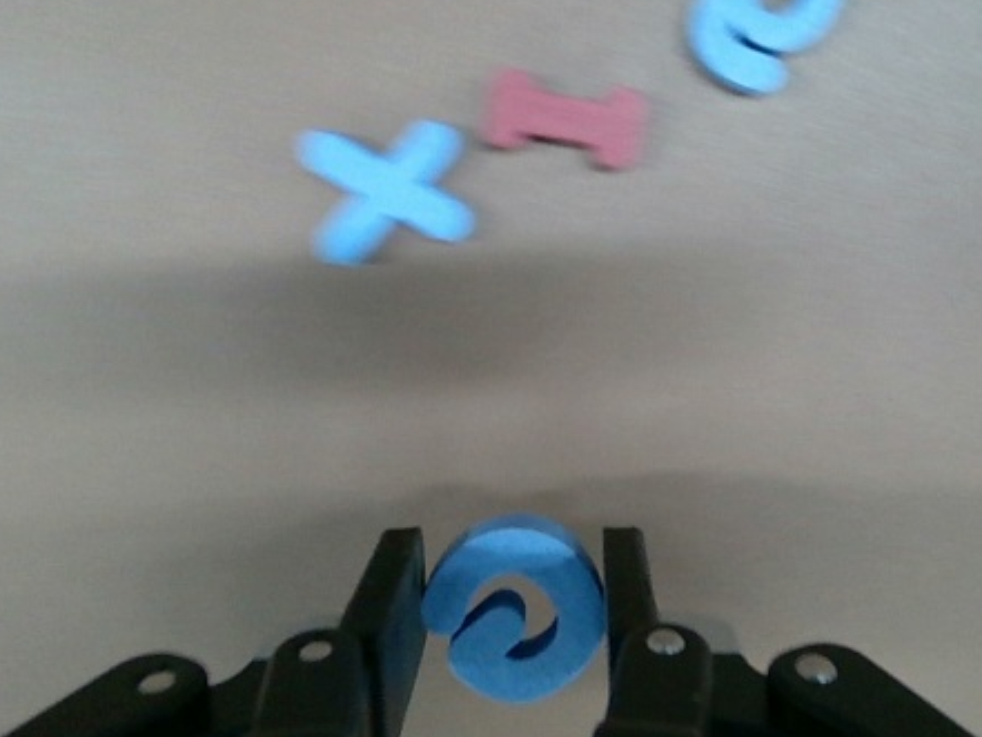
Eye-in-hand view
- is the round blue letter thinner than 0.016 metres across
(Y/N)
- N
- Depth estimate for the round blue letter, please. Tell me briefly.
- Around 0.148 metres.
